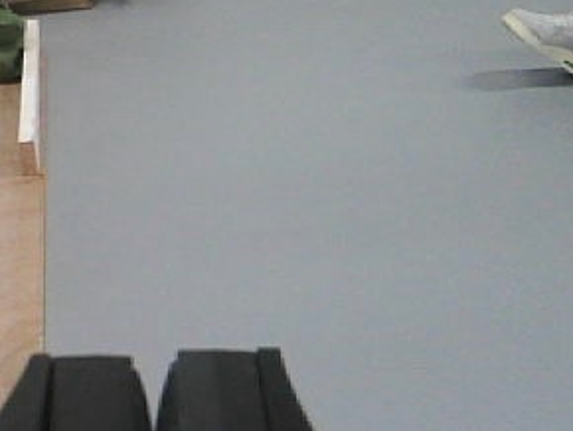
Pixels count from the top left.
For this image, determine the depth of the point at (x=200, y=418). No need to be exact.
=> 11 centimeters
How far are the point at (x=206, y=44) and the point at (x=30, y=127) from each other? No need to be exact.
=> 74 centimeters
Is the point at (x=386, y=352) farther from the camera than the point at (x=340, y=206), or is it the other way around?
=> The point at (x=340, y=206)
